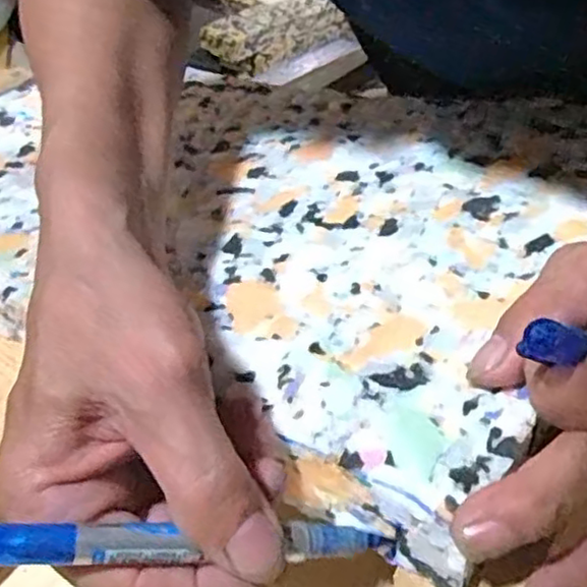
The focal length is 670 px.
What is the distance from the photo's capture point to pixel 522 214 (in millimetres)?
300

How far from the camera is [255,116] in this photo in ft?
1.434

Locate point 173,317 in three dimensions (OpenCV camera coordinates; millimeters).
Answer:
(-35, 7, 196)

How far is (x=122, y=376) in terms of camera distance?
0.608 ft

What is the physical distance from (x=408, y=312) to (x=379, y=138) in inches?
6.11

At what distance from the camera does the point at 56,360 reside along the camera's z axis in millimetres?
193

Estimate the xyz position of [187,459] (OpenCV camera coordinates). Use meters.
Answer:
(-0.028, 0.044, 0.181)

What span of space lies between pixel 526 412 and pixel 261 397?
0.090m

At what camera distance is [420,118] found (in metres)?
0.393

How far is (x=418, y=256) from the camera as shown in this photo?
28.9 cm

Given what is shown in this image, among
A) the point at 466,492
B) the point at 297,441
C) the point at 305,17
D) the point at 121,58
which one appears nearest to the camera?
the point at 466,492

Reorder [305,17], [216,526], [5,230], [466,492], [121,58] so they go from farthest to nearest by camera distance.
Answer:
[305,17] → [5,230] → [121,58] → [466,492] → [216,526]

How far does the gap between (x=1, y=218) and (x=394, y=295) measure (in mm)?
227

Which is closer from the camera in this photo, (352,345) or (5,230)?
(352,345)

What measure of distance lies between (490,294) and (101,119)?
16.7 centimetres

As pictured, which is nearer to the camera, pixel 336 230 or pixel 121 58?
pixel 121 58

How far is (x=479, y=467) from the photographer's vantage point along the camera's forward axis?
0.212 metres

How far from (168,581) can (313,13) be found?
1770 millimetres

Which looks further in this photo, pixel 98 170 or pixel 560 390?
pixel 98 170

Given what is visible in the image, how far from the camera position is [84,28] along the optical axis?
286 millimetres

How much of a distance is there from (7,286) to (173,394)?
0.177m

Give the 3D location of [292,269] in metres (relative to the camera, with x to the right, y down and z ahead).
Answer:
(0.000, -0.011, 0.300)

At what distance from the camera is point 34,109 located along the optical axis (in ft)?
1.504
